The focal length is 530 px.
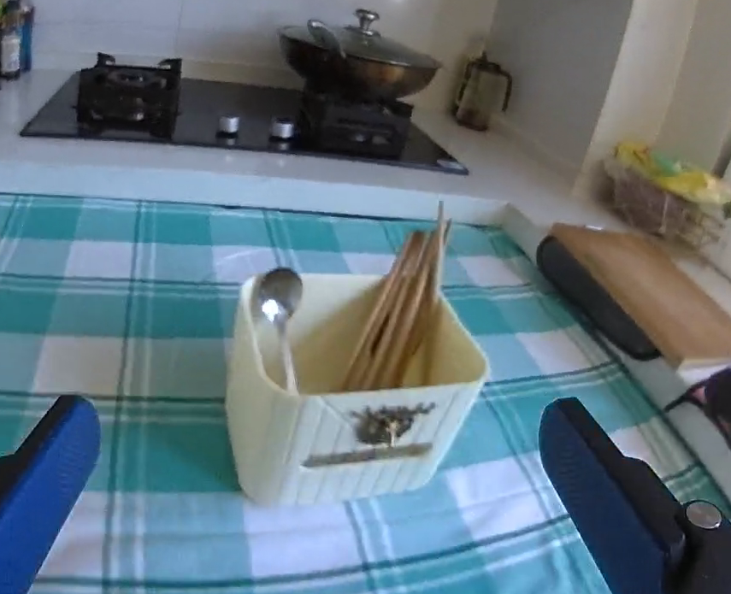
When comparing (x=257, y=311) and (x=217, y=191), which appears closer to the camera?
(x=257, y=311)

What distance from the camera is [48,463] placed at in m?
0.085

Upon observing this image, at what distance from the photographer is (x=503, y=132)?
122.6 centimetres

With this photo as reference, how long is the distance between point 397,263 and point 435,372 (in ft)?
0.309

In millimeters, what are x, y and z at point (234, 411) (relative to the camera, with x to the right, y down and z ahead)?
(-98, 88, 388)

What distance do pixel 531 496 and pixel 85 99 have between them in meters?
0.869

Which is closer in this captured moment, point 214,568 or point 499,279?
point 214,568

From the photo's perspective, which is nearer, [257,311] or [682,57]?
[257,311]

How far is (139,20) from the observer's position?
3.259 feet

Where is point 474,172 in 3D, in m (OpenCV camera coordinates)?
(0.203, -0.227, 0.943)

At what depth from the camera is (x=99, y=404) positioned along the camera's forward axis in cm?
39.5

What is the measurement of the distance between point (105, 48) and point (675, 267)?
123.9 cm

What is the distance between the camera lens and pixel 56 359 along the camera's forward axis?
0.417 m

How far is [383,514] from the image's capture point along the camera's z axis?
1.266ft

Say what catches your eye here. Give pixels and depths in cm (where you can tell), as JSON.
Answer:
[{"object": "metal spoon", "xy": [279, 309], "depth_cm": 39.8}, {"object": "black stove", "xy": [236, 113]}, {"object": "lidded wok", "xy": [364, 66], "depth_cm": 83.0}, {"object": "teal-and-white checked cloth", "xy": [65, 318], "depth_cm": 46.2}, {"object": "cream holder", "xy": [356, 420], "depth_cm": 32.6}]

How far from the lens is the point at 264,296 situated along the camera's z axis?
38.9cm

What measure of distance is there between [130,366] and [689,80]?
1122 millimetres

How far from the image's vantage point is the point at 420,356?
1.408 feet
